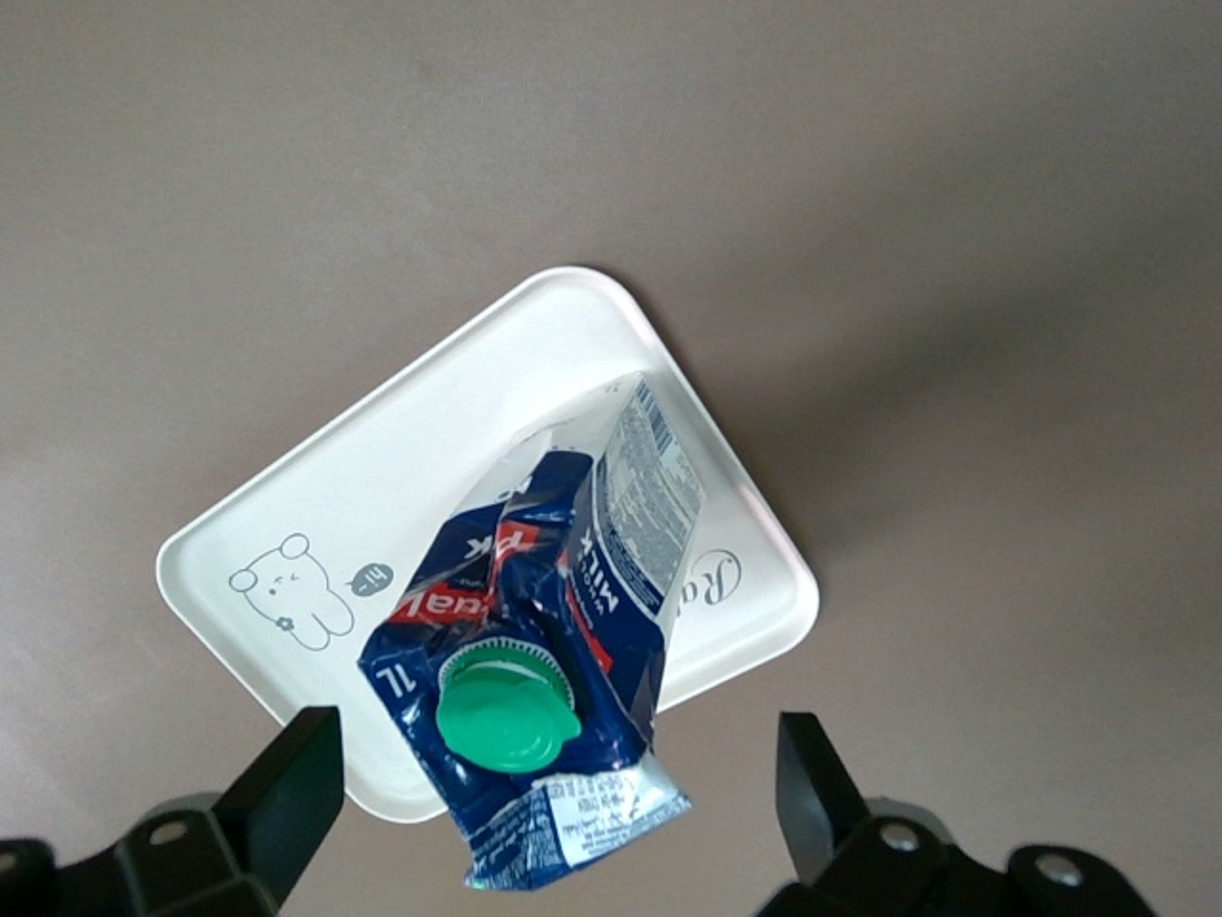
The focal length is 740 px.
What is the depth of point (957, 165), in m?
0.296
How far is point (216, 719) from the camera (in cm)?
44.5
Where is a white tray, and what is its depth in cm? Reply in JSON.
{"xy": [371, 486], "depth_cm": 37.2}
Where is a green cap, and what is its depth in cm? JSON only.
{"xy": [506, 717], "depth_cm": 16.6}
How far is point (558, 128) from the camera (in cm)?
30.8
